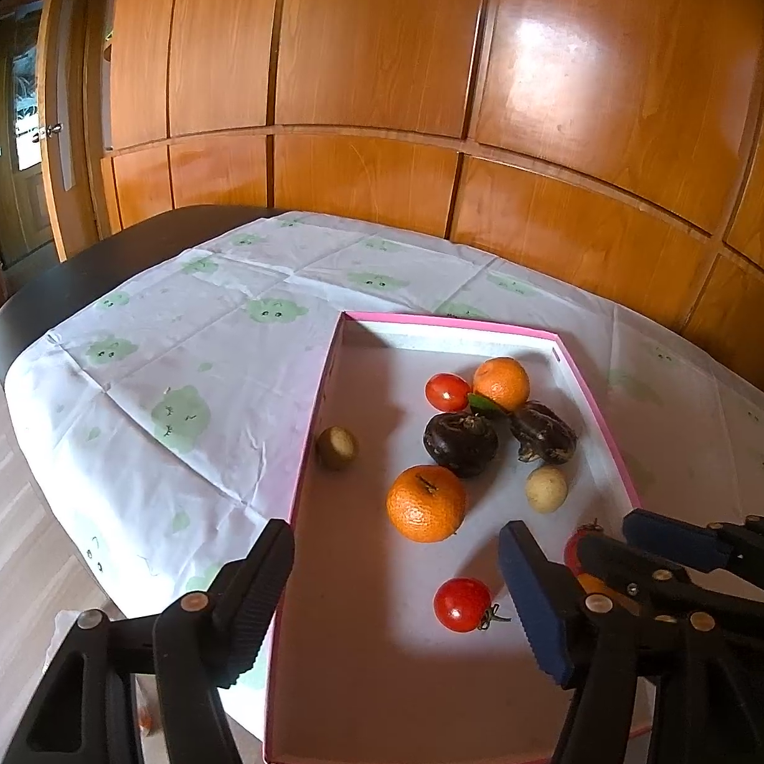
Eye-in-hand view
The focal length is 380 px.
The image puts the tomato located at [448, 392] at a depth of 9.8 in.
To fit around the orange located at [427, 499], the fingers should spread 1.5 in.
Along the camera's viewing axis, the orange located at [427, 499] is 6.8 in out.
Weighing the small tan fruit located at [545, 485] against the pink-rimmed tray for camera distance, the nearer is the pink-rimmed tray.
